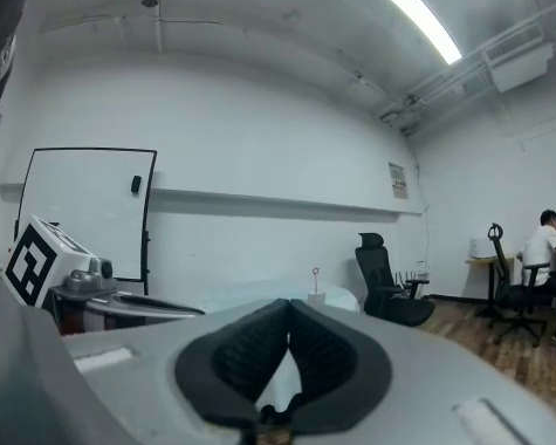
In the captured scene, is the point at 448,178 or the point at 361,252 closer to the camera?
the point at 361,252

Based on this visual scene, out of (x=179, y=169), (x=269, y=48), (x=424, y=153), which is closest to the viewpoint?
(x=179, y=169)

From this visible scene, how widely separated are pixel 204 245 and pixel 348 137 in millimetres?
2072

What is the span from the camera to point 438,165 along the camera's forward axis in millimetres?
2159

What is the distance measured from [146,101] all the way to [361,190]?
2.444 metres

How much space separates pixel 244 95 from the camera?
5.087ft

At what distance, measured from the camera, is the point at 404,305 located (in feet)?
4.425

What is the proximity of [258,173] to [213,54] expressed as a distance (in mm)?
1534

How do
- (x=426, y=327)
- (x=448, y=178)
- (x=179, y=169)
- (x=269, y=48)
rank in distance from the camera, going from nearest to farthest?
(x=179, y=169) < (x=269, y=48) < (x=426, y=327) < (x=448, y=178)

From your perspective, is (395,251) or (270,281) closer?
(270,281)

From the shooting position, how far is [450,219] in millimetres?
2023

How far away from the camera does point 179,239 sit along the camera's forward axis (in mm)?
1371

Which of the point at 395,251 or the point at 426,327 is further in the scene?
the point at 395,251

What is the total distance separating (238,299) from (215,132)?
1.348 metres

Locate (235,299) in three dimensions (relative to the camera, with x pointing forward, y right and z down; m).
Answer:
(1.039, -0.260, 0.471)

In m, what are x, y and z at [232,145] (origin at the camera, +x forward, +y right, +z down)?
(1.456, -0.410, -0.671)

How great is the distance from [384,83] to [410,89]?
37.0 centimetres

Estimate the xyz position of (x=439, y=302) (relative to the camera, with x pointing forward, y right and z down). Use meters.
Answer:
(2.059, 2.532, 1.337)

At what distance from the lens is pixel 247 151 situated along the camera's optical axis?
4.930ft

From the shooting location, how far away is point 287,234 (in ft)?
5.649

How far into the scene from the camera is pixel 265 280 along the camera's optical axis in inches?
62.13

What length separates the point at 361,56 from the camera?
1451 mm

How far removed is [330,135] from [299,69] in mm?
919
